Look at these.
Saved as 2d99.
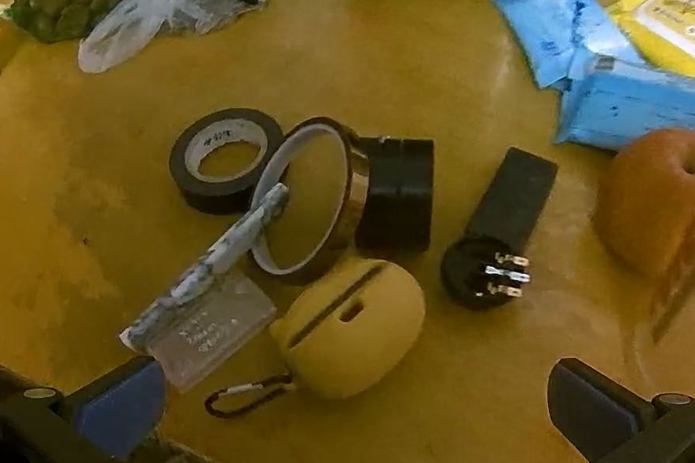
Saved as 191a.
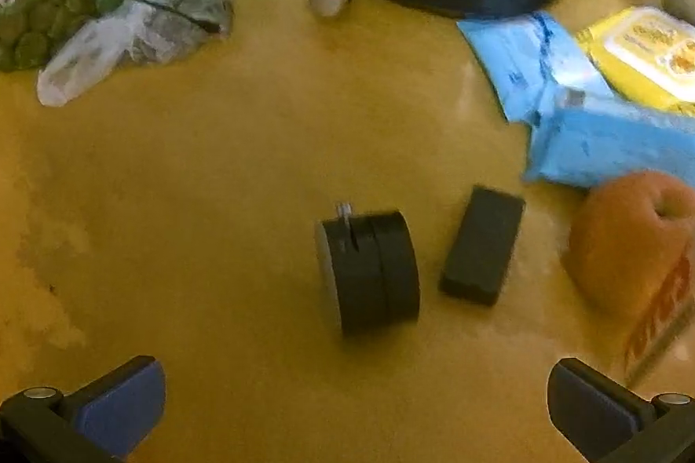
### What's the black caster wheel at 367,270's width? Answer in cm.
4.0 cm

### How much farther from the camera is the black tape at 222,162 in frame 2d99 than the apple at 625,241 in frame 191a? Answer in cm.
10.2 cm

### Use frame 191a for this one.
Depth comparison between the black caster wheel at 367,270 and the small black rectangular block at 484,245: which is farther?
the small black rectangular block

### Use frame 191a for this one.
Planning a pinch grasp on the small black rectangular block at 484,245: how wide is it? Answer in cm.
3.3 cm

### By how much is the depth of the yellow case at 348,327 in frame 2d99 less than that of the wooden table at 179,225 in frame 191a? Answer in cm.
10.1 cm

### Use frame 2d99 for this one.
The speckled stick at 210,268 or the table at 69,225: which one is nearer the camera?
the speckled stick

